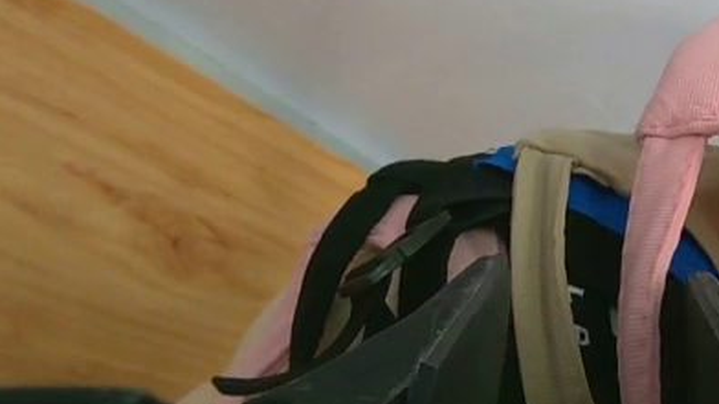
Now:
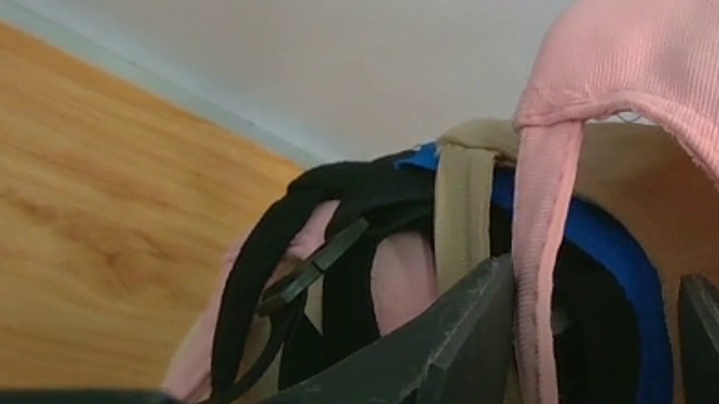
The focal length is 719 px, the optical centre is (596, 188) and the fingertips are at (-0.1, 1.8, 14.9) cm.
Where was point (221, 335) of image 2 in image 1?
[302, 312]
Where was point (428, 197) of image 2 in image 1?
[507, 196]
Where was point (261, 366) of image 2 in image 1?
[342, 344]
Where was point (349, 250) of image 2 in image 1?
[431, 240]
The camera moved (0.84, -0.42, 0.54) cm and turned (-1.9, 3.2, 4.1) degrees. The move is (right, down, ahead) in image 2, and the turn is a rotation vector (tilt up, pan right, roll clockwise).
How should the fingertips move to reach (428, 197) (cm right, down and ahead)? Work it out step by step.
Same point in image 1: (507, 196)
Lens distortion: small
With the camera's turn undone = (507, 196) rotated by (1.9, -3.2, -4.1) degrees = (466, 180)
Parallax in x = 466 - 428 = 38 px
Pixels from centre = 466 - 596 = -130 px
Depth = (focal length * move right - pixels from centre * move ahead) / parallax = (719 * 0.84 - (-130) * 0.54) / 38 = (603.96 - (-70.2)) / 38 = 674.16 / 38 = 17.7 cm
Right of the camera = (x - centre x) * depth / focal length = (428 - 596) * 17.7 / 719 = -4.1 cm
Down from the camera = (y - centre y) * depth / focal length = (197 - 188) * 17.7 / 719 = 0.2 cm
From the fingertips = (right, down, depth) - fingertips = (-4.1, 0.2, 17.7) - (-0.1, 1.8, 14.9) = (-4.0, -1.6, 2.8) cm
Would closing now pinch that exact spot? no
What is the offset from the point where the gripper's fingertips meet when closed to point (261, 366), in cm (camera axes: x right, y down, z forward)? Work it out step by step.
Same point in image 1: (342, 344)
Lens distortion: small
With the camera's turn undone = (342, 344) rotated by (1.9, -3.2, -4.1) degrees = (309, 342)
Parallax in x = 309 - 261 = 48 px
Pixels from centre = 309 - 596 = -287 px
Depth = (focal length * move right - pixels from centre * move ahead) / parallax = (719 * 0.84 - (-287) * 0.54) / 48 = (603.96 - (-154.98)) / 48 = 758.94 / 48 = 15.8 cm
Right of the camera = (x - centre x) * depth / focal length = (261 - 596) * 15.8 / 719 = -7.4 cm
Down from the camera = (y - centre y) * depth / focal length = (366 - 188) * 15.8 / 719 = 3.9 cm
From the fingertips = (right, down, depth) - fingertips = (-7.4, 3.9, 15.8) - (-0.1, 1.8, 14.9) = (-7.3, 2.1, 0.9) cm
Would closing now pinch that exact spot? no
